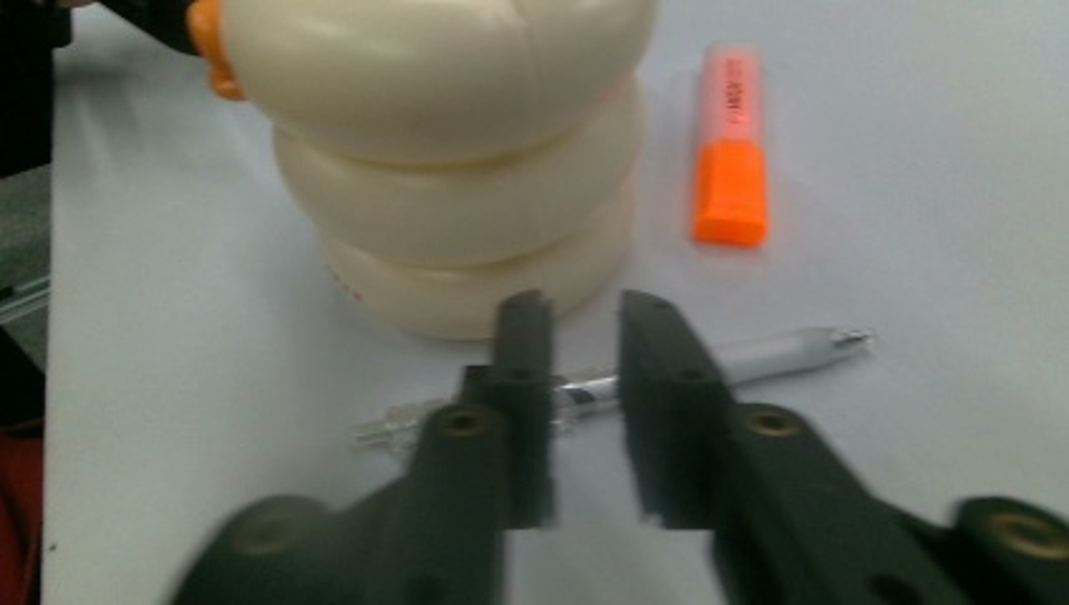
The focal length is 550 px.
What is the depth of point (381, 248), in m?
0.133
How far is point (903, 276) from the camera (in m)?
0.176
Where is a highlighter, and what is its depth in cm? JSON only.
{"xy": [729, 170], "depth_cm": 19.3}
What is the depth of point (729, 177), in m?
0.191
